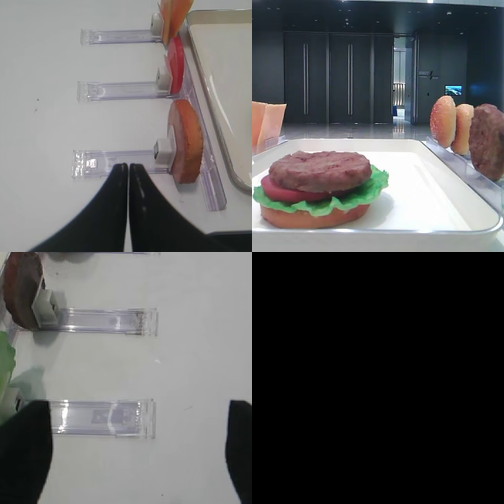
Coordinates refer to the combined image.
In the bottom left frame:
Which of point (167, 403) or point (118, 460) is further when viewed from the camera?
point (167, 403)

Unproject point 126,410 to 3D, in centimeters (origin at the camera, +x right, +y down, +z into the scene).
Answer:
(0.1, 3.3, 35.5)

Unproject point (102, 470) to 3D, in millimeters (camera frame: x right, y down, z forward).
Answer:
(-21, 83, 325)

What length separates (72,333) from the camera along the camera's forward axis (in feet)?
1.355

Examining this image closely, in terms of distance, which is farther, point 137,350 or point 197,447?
point 137,350

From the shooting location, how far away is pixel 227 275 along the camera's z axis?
0.456 metres

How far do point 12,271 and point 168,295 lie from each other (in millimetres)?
194

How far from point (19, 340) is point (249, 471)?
1.164ft

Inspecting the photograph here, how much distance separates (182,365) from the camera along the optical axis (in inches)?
15.05

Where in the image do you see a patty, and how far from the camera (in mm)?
(24,285), 360 mm

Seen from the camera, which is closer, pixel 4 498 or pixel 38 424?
pixel 4 498

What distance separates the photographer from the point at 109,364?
387mm

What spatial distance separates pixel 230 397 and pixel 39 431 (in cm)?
28.3

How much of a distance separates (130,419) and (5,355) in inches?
5.27

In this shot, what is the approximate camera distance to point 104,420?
13.81 inches

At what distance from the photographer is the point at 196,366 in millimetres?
380

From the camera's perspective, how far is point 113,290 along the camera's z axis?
0.450 meters

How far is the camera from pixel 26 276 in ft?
1.196
